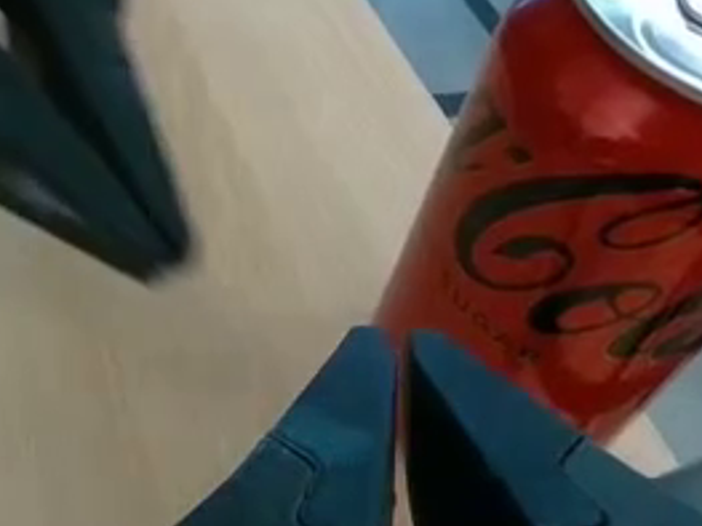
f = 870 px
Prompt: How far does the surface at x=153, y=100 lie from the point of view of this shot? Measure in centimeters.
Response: It's 27.6 cm away.

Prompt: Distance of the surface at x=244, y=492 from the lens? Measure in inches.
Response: Somewhere near 2.6 in.

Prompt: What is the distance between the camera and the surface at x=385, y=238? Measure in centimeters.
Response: Approximately 26.1 cm.

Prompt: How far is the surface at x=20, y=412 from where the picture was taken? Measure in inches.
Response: Estimated at 8.0 in.

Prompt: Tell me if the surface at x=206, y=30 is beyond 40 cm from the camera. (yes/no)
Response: no

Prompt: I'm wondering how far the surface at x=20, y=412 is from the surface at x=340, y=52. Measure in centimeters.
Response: Best guess: 17.3 cm.

